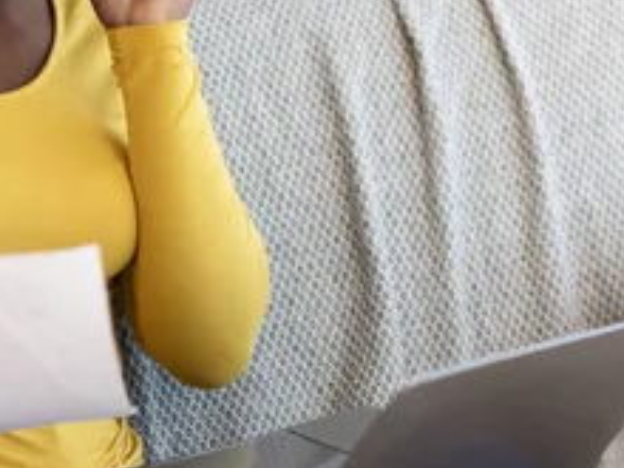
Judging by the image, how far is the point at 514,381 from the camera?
5.12ft

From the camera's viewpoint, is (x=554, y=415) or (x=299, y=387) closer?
(x=554, y=415)

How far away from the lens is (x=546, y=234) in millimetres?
2107

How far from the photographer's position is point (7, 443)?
178 centimetres

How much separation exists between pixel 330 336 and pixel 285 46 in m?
0.26

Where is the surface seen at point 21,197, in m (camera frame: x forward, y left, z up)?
(1.79, 0.21, 0.03)

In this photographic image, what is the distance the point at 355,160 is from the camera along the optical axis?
209cm

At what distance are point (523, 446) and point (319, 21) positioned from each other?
0.61 metres

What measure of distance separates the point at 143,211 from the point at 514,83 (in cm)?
44

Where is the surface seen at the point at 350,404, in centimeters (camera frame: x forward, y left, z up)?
(205, -3, -14)

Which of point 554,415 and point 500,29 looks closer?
point 554,415

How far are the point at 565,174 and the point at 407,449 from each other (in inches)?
25.6

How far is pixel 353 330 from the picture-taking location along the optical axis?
2.06 m

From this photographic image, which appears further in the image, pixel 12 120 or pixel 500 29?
pixel 500 29

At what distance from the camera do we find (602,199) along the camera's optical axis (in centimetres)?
214

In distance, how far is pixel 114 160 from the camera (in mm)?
1866

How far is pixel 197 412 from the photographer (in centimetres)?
203

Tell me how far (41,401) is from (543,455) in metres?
0.41

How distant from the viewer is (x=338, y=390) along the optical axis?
2.05 meters

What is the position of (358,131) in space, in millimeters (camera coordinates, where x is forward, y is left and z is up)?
(2101, -40, 88)

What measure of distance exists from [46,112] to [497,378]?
0.48m
